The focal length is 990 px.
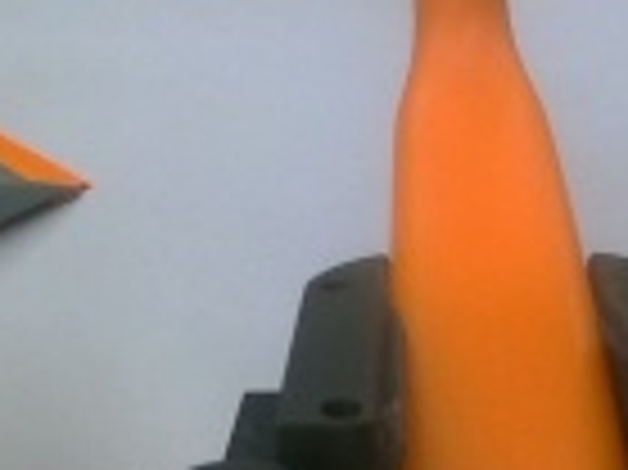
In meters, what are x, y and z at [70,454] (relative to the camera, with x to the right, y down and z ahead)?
(-0.058, 0.053, 0.241)

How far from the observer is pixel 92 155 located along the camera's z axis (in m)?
0.373

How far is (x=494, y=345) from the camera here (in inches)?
3.65

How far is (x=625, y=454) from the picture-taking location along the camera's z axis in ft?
0.278

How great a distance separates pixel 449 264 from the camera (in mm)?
107

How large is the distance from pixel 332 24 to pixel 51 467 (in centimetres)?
25.3

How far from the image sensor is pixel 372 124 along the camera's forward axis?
350 millimetres

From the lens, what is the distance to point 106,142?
1.247 ft

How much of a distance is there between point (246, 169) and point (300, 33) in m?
0.111

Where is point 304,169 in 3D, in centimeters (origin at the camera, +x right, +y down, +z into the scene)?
(-0.2, -2.2, 33.3)

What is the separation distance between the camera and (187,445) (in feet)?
0.770

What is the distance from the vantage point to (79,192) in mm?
350

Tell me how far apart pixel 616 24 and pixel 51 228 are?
0.224 meters

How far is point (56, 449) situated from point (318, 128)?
158 mm

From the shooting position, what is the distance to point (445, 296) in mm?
101

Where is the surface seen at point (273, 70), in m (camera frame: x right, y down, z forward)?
(-0.016, -0.067, 0.405)

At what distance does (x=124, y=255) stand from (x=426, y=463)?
0.236 meters
